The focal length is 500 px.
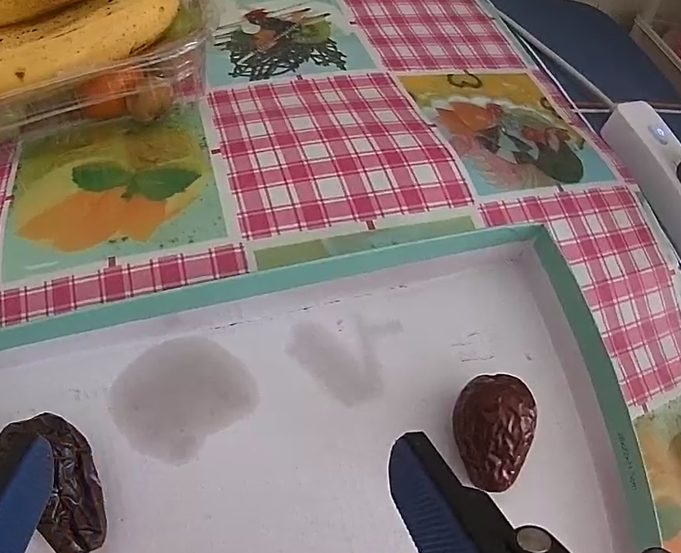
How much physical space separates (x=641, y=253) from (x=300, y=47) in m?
0.256

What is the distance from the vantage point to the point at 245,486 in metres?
0.177

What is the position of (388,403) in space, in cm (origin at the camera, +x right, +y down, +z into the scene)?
(2.1, 5.1, 20.2)

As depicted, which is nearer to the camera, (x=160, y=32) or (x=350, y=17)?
(x=160, y=32)

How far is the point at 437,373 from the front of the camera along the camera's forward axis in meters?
0.211

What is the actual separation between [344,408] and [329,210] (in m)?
0.095

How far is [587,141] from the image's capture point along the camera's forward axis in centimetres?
30.5

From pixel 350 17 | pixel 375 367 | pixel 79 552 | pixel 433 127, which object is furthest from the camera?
pixel 350 17

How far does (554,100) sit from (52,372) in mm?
363

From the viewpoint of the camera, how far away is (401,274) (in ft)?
0.728

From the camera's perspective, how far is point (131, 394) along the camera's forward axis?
187 millimetres

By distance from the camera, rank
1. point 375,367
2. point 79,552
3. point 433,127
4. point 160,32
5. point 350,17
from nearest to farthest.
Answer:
point 79,552
point 375,367
point 160,32
point 433,127
point 350,17

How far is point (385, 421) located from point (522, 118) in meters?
0.223

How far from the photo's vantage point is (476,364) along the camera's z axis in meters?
0.216

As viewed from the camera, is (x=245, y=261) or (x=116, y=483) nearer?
(x=116, y=483)

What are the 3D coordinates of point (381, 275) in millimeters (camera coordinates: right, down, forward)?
(18, 0, 217)

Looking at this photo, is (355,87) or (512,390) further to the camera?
(355,87)

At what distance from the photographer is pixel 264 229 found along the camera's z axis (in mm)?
231

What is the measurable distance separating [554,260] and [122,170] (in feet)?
0.725

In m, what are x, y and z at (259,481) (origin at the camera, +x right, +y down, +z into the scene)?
(-0.029, 0.078, 0.179)

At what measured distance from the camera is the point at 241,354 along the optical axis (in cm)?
20.3

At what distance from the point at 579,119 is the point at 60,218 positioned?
34.6 centimetres

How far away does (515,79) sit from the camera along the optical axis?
337 mm
